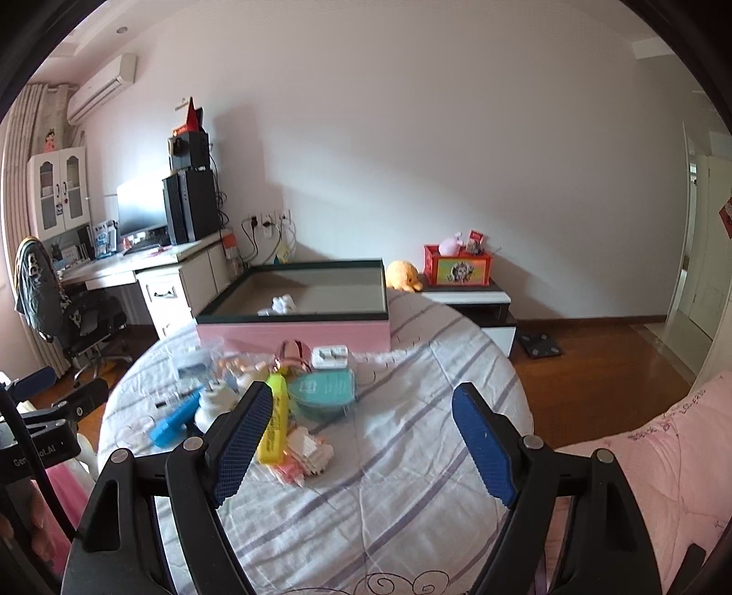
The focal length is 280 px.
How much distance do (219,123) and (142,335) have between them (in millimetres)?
1722

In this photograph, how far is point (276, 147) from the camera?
1.284 m

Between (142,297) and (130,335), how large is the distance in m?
0.389

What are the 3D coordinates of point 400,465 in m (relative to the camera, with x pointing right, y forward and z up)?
(0.033, 0.213, -0.128)

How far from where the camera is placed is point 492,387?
288 mm

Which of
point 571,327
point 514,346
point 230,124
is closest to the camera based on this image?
point 230,124

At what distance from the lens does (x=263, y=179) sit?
1364 mm

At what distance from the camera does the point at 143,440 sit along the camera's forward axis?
21.9cm

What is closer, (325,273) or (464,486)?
(464,486)

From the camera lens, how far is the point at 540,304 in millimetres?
1618

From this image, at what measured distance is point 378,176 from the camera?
1350 mm

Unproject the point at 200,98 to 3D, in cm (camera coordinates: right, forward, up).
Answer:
(-96.9, 111.9, 129.9)

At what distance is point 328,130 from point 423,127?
0.499 m

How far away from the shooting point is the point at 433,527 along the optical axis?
0.514ft

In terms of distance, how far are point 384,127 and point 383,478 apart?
1511mm

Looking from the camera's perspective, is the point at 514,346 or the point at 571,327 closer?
the point at 514,346

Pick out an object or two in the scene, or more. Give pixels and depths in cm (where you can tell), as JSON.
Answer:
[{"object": "yellow highlighter", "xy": [273, 423]}, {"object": "white charger", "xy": [330, 356], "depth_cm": 29.9}, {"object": "pink box", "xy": [298, 327], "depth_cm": 35.9}, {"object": "low cabinet", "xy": [471, 302], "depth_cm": 122.2}, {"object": "teal case", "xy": [326, 391], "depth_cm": 27.0}, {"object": "rose-gold tube", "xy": [293, 354], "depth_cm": 31.3}]

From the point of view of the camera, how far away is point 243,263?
5.046 feet
